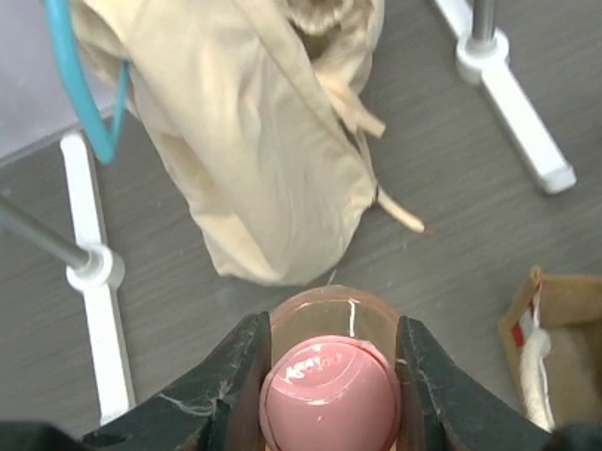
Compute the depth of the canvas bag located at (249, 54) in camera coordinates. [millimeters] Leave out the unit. 333
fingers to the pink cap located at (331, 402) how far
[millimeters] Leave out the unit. 37
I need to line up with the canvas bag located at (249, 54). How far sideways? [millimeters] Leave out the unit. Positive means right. -49
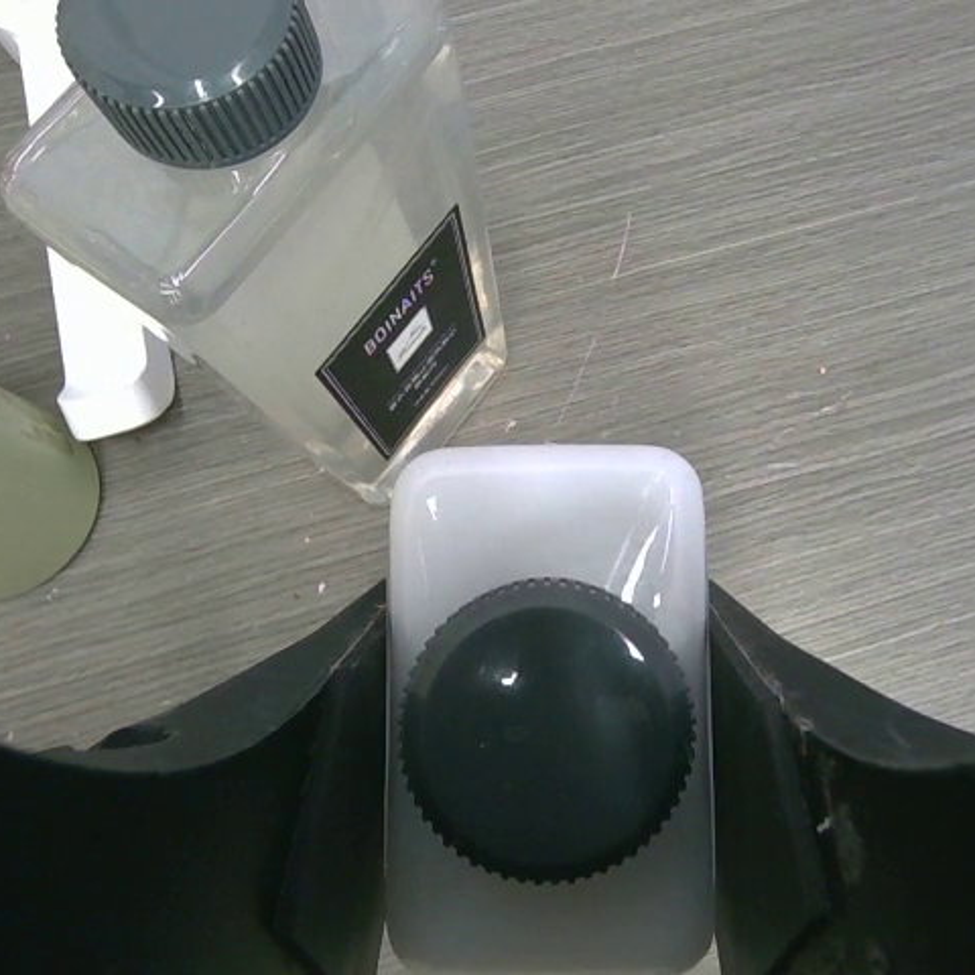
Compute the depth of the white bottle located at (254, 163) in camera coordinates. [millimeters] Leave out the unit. 125
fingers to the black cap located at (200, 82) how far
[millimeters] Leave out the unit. 98
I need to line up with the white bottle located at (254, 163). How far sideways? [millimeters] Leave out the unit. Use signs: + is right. -46
